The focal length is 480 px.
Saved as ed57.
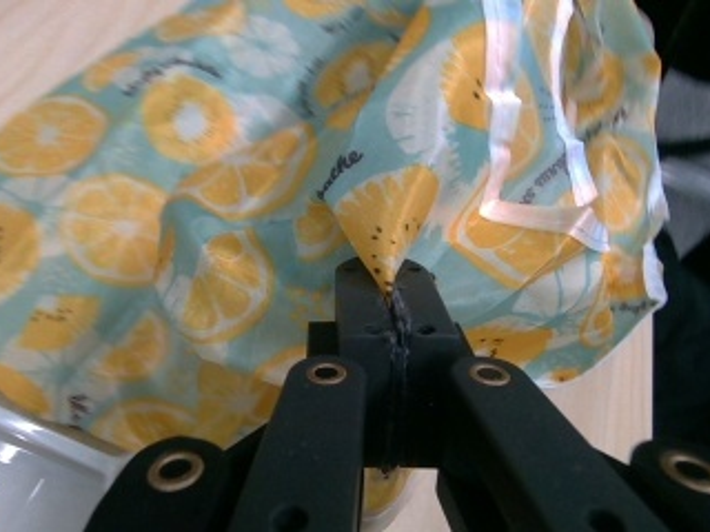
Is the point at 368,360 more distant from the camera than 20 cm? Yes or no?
No
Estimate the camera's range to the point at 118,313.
18.6 cm
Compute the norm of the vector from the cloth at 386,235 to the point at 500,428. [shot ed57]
4.8 cm
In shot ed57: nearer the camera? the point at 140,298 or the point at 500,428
The point at 500,428
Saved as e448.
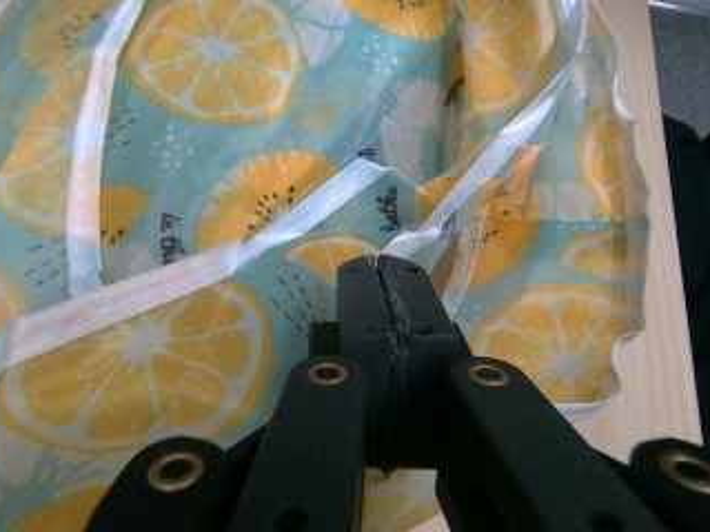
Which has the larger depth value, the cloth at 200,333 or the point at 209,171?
The point at 209,171
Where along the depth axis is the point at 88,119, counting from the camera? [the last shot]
12.8 cm
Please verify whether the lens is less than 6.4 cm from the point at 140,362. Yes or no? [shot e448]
No
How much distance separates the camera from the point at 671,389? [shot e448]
19.2 cm
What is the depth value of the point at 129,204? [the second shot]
12.3 cm
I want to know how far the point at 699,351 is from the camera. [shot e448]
26.4 cm
